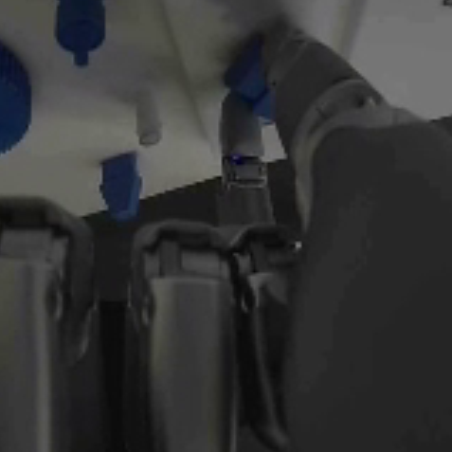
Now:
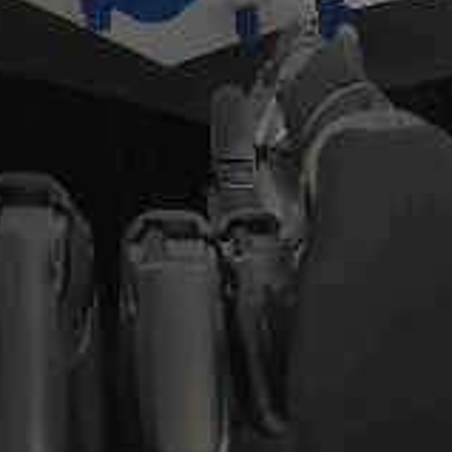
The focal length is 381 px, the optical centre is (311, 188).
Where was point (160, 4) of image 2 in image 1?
out of view
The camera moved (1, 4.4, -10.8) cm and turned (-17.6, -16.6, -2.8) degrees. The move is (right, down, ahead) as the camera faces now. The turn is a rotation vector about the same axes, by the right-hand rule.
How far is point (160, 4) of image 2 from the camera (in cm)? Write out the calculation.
Match in image 1: out of view, so can't triangulate
Depth ~ 21.1 cm
